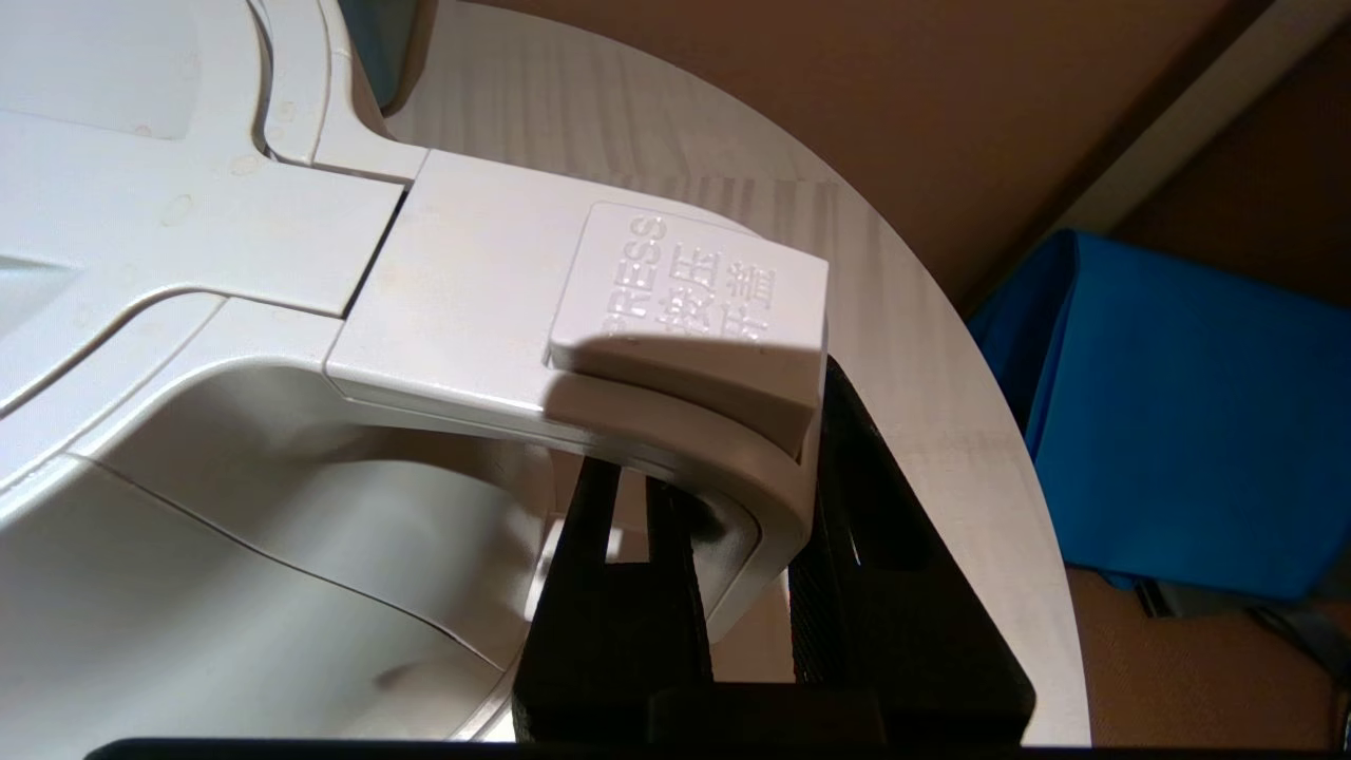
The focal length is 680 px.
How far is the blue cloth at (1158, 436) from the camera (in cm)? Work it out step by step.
Physical size: about 22.1 cm
Edges: (1137, 575), (1186, 262)
Size in the image = sqrt((1186 - 1137)^2 + (575 - 262)^2) = 317 px
Depth = focal length * physical size / size in the image = 680 * 22.1 / 317 = 47.4 cm
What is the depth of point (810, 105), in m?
0.438
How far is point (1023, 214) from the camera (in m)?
0.543
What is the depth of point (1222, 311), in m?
0.465
